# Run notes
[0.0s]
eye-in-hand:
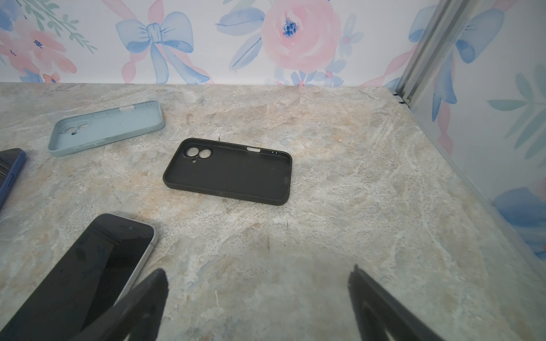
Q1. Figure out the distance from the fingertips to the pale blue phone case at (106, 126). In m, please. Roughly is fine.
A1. roughly 0.33 meters

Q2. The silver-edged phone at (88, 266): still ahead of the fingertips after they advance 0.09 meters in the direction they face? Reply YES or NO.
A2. NO

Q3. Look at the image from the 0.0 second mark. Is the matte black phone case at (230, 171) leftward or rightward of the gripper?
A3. left

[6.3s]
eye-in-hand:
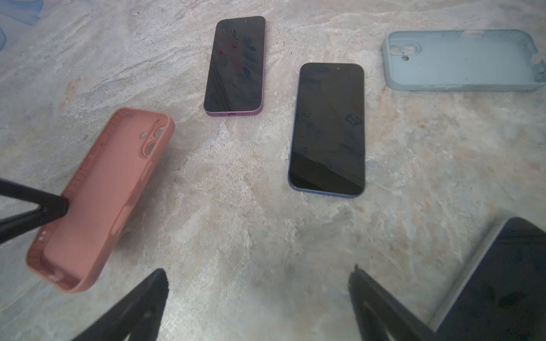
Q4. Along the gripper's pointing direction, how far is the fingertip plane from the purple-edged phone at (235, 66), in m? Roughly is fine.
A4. roughly 0.21 meters

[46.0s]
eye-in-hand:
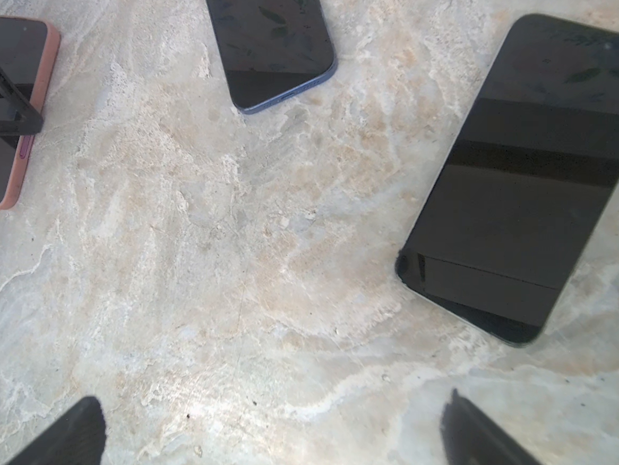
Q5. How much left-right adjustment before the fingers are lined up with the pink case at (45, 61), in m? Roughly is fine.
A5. 0.18 meters to the left

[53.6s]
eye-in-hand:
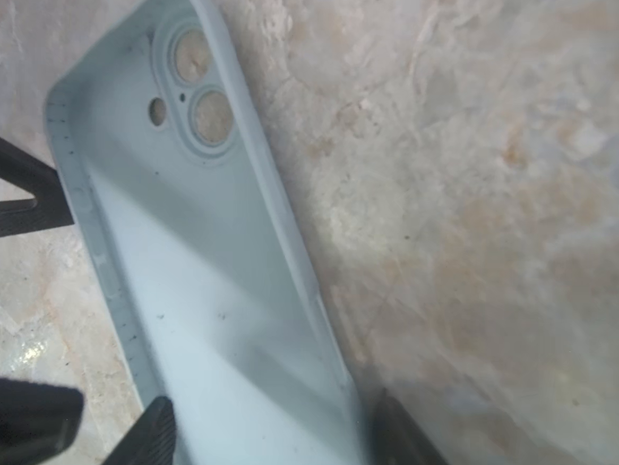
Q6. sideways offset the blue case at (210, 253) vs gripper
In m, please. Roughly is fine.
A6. 0.02 meters to the left

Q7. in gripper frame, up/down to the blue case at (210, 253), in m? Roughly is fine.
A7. 0.03 meters up

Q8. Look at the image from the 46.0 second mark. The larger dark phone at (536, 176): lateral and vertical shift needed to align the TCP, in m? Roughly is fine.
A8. 0.13 meters to the right; 0.03 meters up

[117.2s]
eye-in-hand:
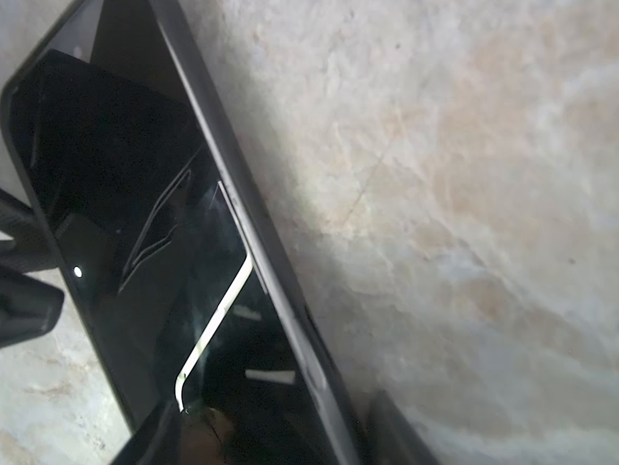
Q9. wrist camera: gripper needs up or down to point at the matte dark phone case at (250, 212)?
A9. up

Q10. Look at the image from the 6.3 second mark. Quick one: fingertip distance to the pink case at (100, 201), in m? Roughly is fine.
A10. roughly 0.16 meters

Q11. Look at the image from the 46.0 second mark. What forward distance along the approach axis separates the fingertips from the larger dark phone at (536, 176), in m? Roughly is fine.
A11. roughly 0.10 meters

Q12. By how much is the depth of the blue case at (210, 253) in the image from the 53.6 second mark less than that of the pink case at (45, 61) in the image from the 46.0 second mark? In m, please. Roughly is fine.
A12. 0.18 meters

